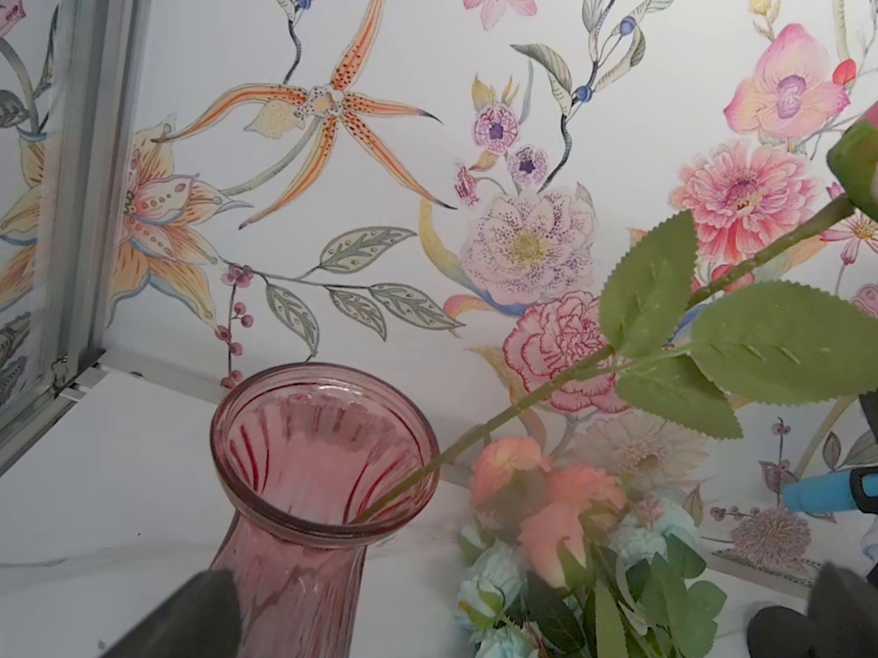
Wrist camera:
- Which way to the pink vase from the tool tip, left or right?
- Left
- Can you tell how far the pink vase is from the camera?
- Approx. 11.0 inches
